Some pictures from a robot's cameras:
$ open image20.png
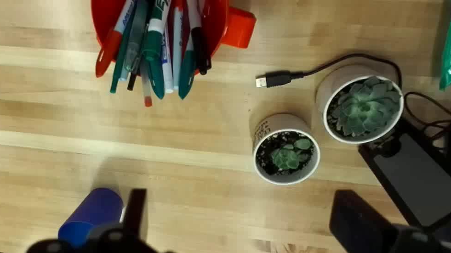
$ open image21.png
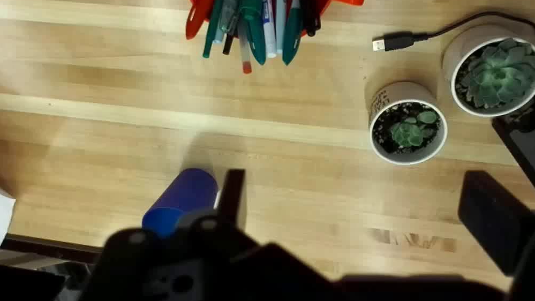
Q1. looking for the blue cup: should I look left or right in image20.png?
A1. left

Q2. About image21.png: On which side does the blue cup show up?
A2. left

